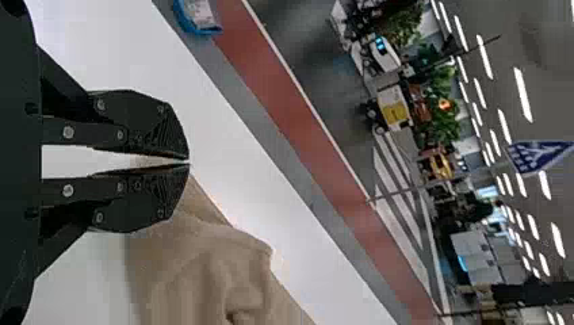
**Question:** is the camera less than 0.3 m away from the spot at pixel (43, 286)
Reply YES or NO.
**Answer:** YES

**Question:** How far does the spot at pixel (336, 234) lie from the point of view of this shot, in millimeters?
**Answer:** 2604 mm from the camera.

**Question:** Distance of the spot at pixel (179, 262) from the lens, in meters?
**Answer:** I'd say 0.300 m.

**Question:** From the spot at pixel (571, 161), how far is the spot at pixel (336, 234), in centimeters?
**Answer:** Estimated: 506.1 cm.

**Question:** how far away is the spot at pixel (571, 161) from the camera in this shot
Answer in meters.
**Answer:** The camera is 4.967 m from the spot at pixel (571, 161).

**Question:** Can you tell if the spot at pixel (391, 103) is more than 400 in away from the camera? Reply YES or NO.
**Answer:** NO

